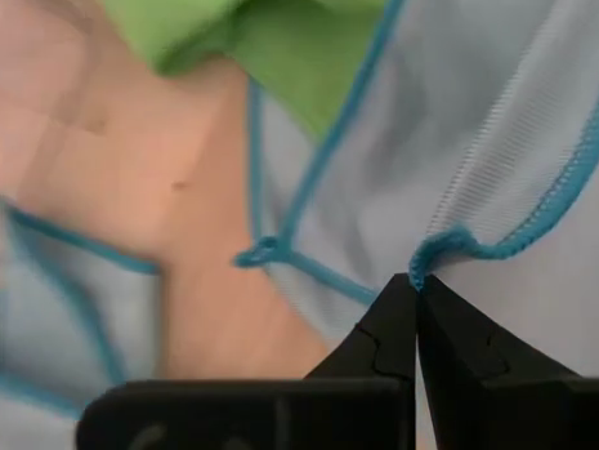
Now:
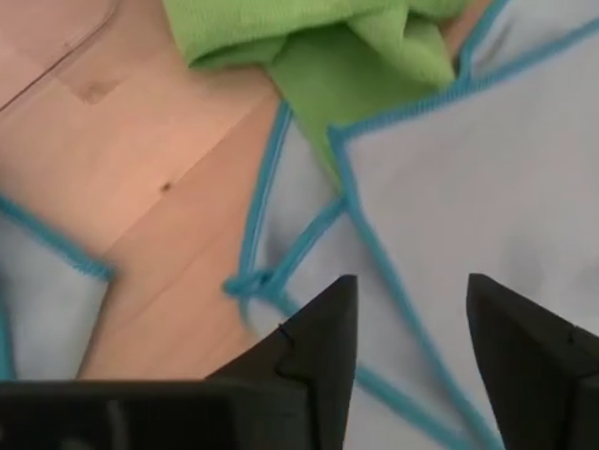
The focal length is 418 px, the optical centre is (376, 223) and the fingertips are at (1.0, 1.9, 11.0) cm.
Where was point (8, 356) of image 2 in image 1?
[106, 349]
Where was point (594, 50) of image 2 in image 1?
out of view
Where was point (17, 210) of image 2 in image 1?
[76, 239]
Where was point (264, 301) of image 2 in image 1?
[280, 261]
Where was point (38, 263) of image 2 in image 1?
[103, 274]
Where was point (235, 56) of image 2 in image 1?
[192, 51]
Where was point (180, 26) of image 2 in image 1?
[136, 41]
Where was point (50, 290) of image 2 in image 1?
[118, 292]
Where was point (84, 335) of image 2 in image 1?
[156, 321]
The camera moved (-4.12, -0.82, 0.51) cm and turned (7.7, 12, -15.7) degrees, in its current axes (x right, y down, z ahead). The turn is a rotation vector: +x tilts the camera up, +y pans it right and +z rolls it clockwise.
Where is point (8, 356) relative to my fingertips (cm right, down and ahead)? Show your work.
Same point in image 1: (106, 349)
Lens distortion: small
With the camera's turn undone = (106, 349) rotated by (-7.7, -12, 15.7) degrees = (-98, 332)
Parallax in x = -98 − 8 = -106 px
Pixels from centre = -98 − 376 = -474 px
Depth = (focal length × move right − pixels from centre × move ahead) / parallax = (418 × (-4.12) − (-474) × 0.51) / (-106) = (-1722.16 − (-241.74)) / (-106) = -1480.42 / (-106) = 14.0 cm
Right of the camera ≈ -12.5 cm
Down from the camera ≈ 4.5 cm
Offset = (right, down, depth) − fingertips = (-12.5, 4.5, 14.0) − (1.0, 1.9, 11.0) = (-13.5, 2.6, 3.0) cm
Is that point where the fingertips would close? no
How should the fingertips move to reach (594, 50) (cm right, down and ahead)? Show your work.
Same point in image 1: out of view, so can't triangulate
Estimated depth ≈ 22.6 cm
Right of the camera ≈ 11.9 cm
Down from the camera ≈ -9.5 cm
Offset = (right, down, depth) − fingertips = (11.9, -9.5, 22.6) − (1.0, 1.9, 11.0) = (10.9, -11.4, 11.6) cm
Is that point where the fingertips would close? no
